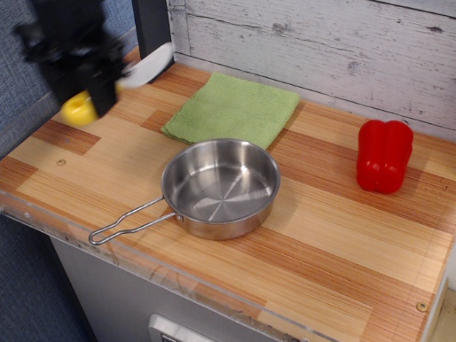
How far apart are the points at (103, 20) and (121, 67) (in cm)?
4.8
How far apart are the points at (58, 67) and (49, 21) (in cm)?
5.0
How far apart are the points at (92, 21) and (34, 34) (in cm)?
4.7
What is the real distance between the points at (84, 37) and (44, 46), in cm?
4.1
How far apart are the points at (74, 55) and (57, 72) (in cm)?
2.3
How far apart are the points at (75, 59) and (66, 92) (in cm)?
4.1
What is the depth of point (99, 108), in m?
0.432
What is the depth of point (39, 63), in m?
0.421
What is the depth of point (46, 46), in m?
0.422
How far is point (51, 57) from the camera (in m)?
0.423
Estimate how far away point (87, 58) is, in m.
0.418
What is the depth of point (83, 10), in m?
0.401
